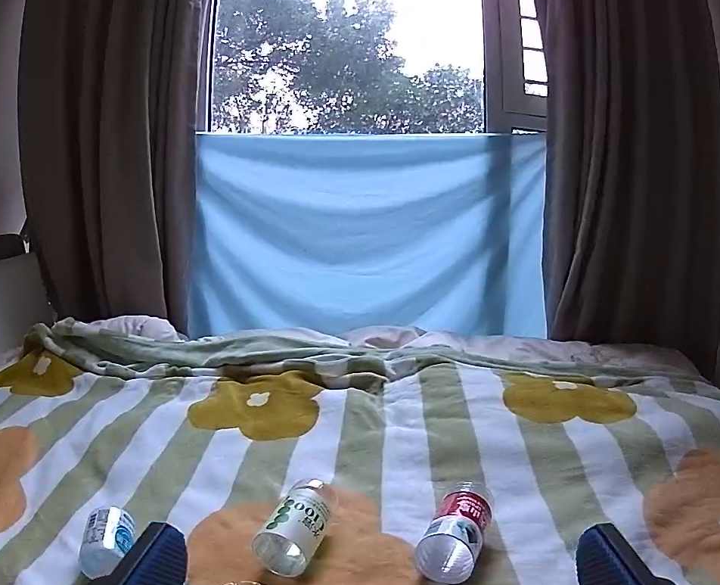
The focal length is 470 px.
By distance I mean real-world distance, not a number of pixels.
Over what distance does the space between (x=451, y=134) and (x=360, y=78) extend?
0.325 metres

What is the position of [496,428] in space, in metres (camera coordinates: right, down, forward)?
(0.209, 0.203, 0.666)

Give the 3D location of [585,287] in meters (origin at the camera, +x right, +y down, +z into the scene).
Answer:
(0.595, -0.034, 1.145)

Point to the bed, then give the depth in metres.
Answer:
[530,424], 0.667 metres

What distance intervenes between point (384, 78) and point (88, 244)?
0.999 m

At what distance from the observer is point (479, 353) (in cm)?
104.2

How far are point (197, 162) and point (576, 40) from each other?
113.3cm

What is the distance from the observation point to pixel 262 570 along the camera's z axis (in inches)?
16.63

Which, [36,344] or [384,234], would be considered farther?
[384,234]

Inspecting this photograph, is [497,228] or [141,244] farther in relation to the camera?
[497,228]

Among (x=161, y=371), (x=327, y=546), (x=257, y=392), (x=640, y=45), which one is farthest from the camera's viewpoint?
(x=640, y=45)

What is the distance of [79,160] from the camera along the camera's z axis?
3.851ft

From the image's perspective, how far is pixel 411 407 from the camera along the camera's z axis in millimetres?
772

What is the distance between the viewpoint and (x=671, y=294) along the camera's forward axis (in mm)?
1128

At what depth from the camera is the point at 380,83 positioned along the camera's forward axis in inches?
52.07

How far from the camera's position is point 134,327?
1.026 metres

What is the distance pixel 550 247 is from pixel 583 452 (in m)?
0.739

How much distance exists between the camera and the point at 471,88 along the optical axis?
1311 mm
